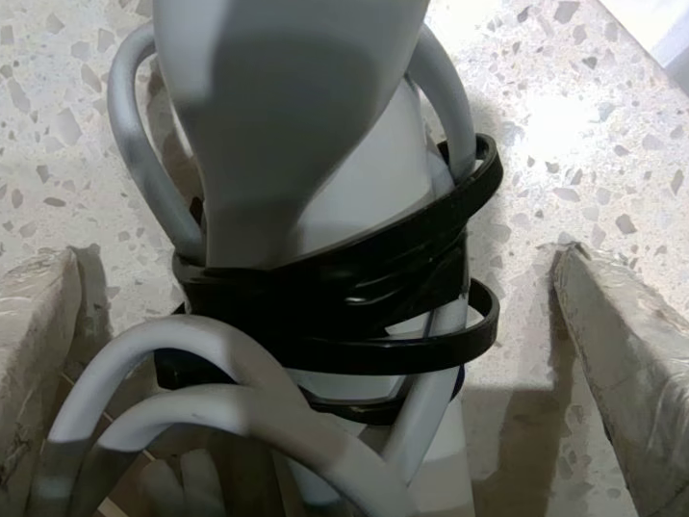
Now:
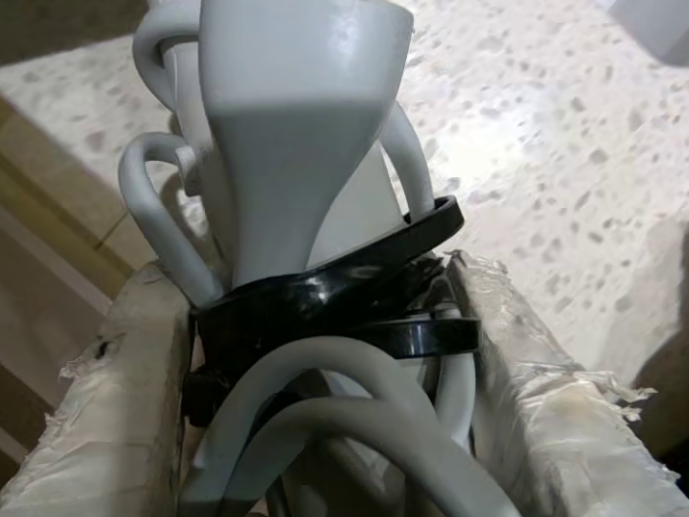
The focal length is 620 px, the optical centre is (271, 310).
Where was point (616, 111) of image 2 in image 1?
[662, 230]
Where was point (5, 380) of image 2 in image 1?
hidden
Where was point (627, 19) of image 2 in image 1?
out of view
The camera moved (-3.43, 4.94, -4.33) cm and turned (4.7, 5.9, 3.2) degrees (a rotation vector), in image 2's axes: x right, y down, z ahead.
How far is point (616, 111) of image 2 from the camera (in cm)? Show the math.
Match in image 1: (662, 230)
Lens distortion: small
Without the rotation = (662, 230) rotated by (-4.7, -5.9, -3.2) degrees = (572, 266)
Disparity in y = 266 - 111 = 155 px
Pixels from centre = 266 - 310 = -44 px
Depth = (focal length × move down - pixels from centre × move ahead) / disparity = (620 × 4.94 - (-44) × (-4.33)) / 155 = (3062.8 - 190.52) / 155 = 2872.28 / 155 = 18.5 cm
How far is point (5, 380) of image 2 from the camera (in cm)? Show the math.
Match in image 1: hidden, so can't triangulate
Depth ≈ 69.8 cm
